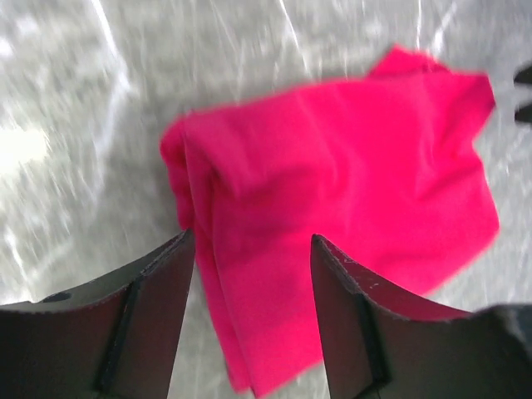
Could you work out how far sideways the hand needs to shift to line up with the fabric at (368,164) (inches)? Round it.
Right by 3 inches.
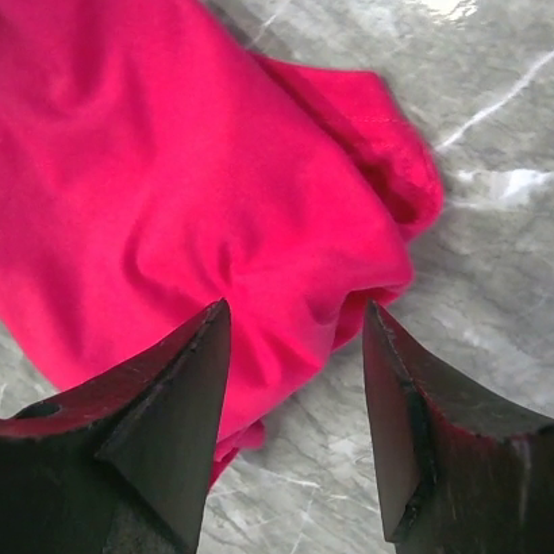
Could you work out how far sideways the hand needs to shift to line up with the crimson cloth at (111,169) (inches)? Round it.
Left by 3 inches.
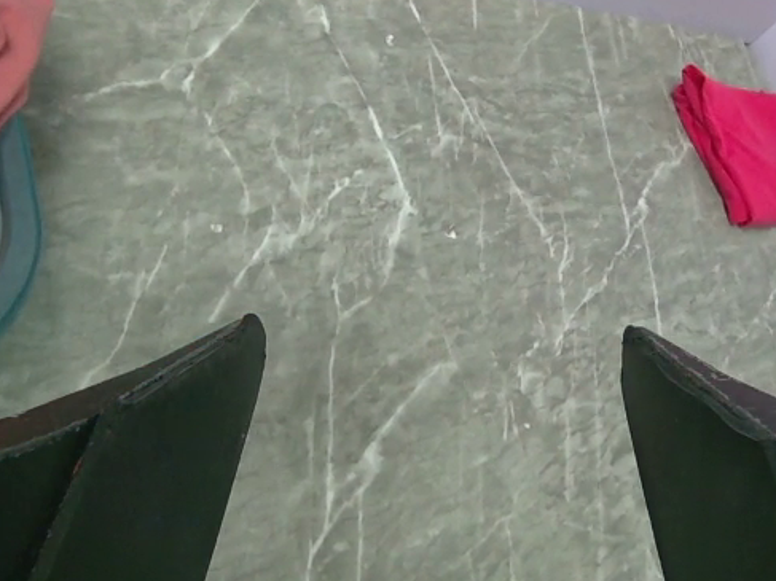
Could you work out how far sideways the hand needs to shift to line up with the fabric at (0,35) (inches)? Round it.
Left by 9 inches.
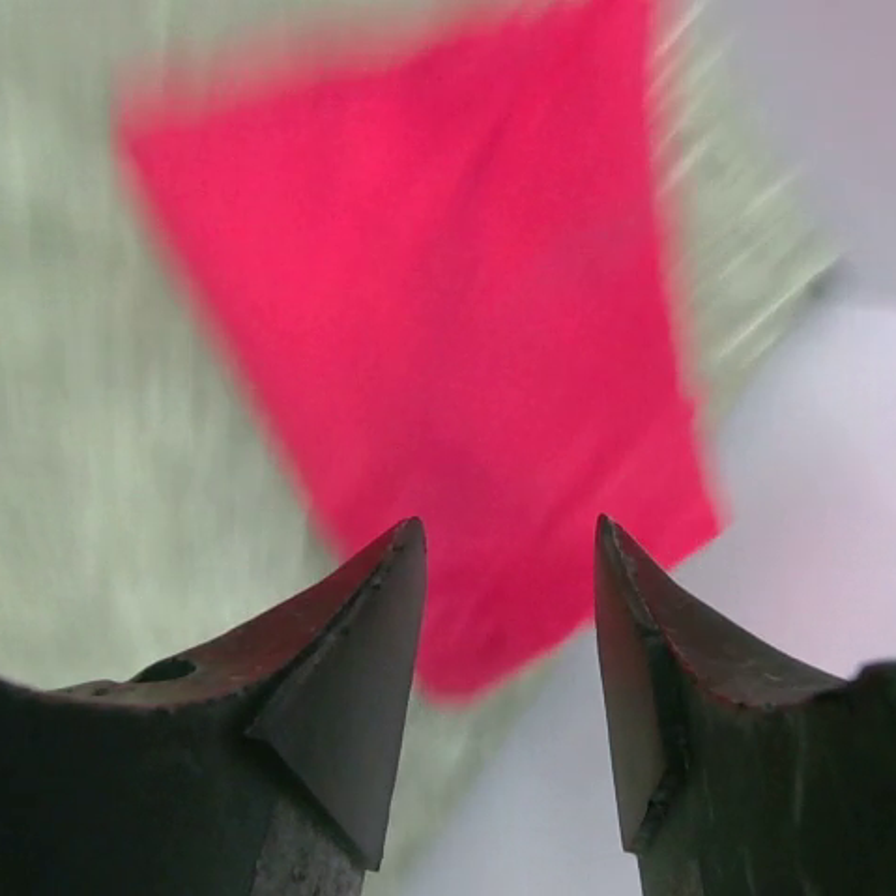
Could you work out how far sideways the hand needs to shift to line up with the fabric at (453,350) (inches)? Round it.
Left by 1 inch.
